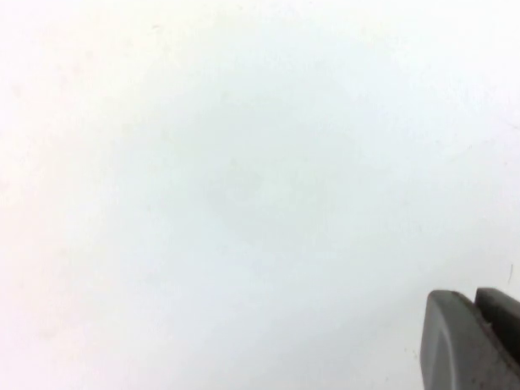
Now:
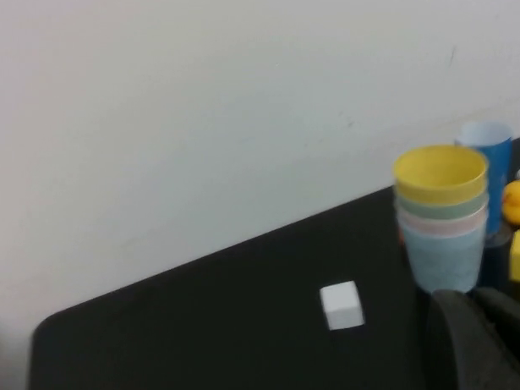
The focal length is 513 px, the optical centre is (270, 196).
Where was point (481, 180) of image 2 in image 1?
out of view
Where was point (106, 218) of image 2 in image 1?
out of view
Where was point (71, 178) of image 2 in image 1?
out of view
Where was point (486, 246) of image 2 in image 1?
out of view
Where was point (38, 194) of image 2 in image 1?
out of view
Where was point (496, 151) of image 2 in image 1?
out of view
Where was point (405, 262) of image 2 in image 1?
out of view
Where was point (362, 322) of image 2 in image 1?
out of view
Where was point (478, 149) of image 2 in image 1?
out of view
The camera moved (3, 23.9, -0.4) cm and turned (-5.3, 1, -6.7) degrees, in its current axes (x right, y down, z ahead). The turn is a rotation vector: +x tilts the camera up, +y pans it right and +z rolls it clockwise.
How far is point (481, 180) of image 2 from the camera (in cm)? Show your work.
Same point in image 1: out of view, so can't triangulate
Depth: about 43.6 cm
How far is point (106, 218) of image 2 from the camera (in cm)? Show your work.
Same point in image 1: out of view, so can't triangulate
Depth: about 60.5 cm
